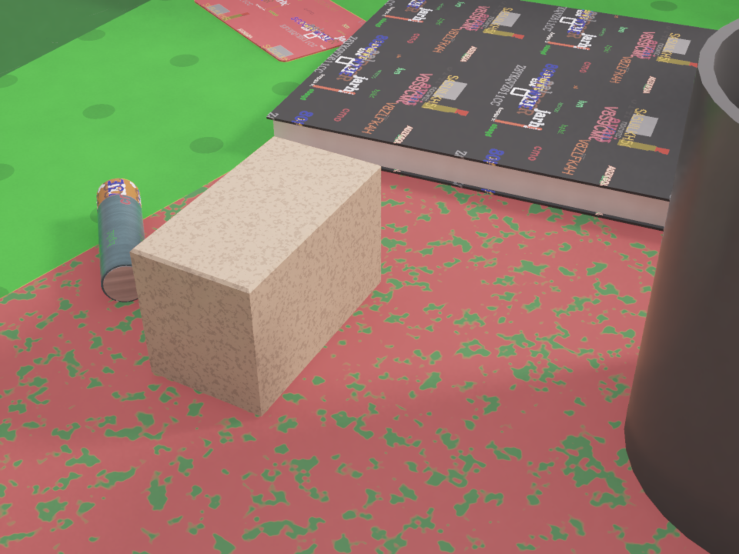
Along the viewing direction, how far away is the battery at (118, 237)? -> 0.31 m
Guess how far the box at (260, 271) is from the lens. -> 0.25 m
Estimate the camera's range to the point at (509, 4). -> 0.46 m
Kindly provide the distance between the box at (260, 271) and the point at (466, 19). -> 0.23 m
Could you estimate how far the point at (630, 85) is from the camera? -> 0.39 m
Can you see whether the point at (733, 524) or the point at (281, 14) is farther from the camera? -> the point at (281, 14)
